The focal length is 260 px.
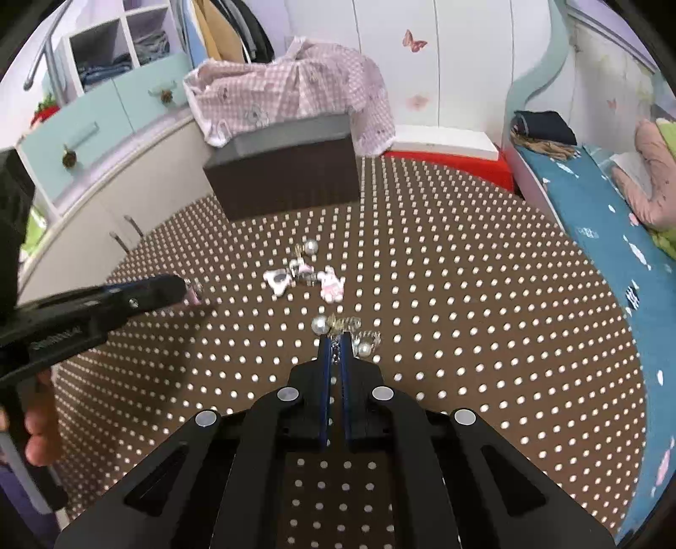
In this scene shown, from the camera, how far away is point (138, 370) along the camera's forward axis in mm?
158

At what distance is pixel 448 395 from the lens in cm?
12.0

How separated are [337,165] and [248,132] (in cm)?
14.4

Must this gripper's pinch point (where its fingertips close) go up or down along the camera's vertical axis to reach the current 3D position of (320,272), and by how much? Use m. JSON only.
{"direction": "up", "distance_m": 0.043}

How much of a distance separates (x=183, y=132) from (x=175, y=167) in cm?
13.5

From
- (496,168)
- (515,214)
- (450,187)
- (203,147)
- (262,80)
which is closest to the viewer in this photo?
(515,214)

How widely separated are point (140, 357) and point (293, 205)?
19.9 centimetres

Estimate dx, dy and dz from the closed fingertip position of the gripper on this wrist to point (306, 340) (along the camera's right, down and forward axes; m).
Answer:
(-0.017, 0.000, 0.028)

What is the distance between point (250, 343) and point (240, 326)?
0.059 feet

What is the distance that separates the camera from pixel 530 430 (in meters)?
0.09

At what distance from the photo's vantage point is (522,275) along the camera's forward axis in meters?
0.16

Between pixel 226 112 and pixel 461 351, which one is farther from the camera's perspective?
pixel 226 112

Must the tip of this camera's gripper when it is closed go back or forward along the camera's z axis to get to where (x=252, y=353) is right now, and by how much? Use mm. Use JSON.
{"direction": "forward", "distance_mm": 28}

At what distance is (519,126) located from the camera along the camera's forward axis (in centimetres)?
83.3

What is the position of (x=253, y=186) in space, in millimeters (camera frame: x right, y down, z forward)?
(-75, -89, 227)

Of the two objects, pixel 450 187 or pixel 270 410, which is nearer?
pixel 270 410

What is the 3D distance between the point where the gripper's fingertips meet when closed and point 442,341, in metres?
0.06

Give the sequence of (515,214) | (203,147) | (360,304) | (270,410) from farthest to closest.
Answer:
(203,147)
(515,214)
(360,304)
(270,410)

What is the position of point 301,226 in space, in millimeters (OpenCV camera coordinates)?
(-29, -50, 231)

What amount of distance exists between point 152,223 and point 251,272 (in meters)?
0.72

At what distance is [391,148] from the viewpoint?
108.8 centimetres

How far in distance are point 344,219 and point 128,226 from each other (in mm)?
726

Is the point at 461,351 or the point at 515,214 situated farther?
the point at 515,214

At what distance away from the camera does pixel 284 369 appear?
14.6 cm

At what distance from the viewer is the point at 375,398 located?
0.226 feet

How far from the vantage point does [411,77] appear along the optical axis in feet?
3.30

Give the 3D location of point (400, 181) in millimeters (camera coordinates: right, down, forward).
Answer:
(70, -105, 254)
